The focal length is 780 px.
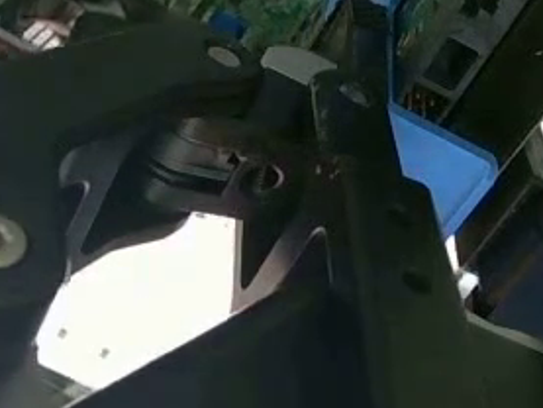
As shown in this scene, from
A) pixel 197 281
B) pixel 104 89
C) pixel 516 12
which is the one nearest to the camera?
pixel 104 89

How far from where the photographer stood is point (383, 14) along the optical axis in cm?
15.0

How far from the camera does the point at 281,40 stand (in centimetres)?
49.1

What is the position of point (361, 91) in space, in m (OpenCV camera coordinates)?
(0.014, -0.017, 0.118)

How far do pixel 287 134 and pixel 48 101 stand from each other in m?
0.039

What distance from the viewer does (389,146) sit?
10.7 centimetres

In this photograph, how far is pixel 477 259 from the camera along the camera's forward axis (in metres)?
0.134

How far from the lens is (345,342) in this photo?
0.079 m

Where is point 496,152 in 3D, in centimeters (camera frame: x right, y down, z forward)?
(3.9, -0.9, 13.1)

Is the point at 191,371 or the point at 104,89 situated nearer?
the point at 191,371

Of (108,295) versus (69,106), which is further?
(108,295)

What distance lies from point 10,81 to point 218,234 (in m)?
0.528

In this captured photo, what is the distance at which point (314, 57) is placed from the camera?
13.0cm

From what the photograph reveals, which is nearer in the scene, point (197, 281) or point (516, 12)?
point (516, 12)

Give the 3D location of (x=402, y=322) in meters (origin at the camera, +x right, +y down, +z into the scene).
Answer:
(0.013, 0.012, 0.078)

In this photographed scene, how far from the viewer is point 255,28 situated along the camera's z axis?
0.489 metres

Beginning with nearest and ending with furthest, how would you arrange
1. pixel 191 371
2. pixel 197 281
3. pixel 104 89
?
pixel 191 371 → pixel 104 89 → pixel 197 281

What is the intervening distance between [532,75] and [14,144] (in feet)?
0.266

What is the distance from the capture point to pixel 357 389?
0.073 m

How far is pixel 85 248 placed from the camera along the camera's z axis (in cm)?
10.4

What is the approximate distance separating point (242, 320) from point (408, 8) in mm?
89

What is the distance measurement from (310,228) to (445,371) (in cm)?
3.0

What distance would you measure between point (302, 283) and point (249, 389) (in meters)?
0.018
